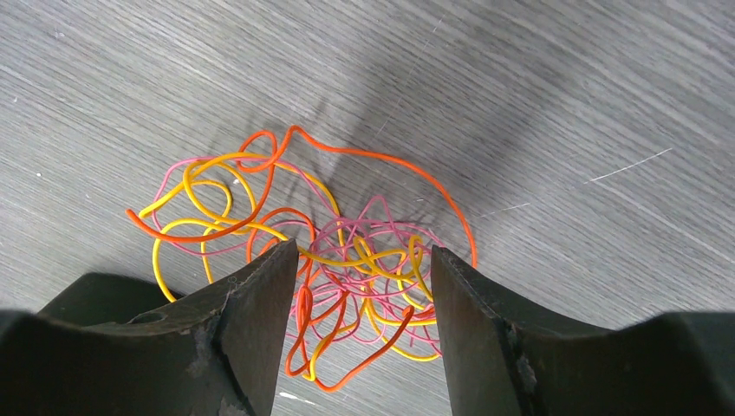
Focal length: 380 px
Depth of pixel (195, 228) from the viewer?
19.8 centimeters.

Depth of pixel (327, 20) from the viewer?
13.7 centimeters.

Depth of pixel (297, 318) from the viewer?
20.9 centimeters.

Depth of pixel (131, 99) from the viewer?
16.8 centimeters.

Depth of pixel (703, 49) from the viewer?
12.2 centimeters.

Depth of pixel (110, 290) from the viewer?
21.8 centimeters.

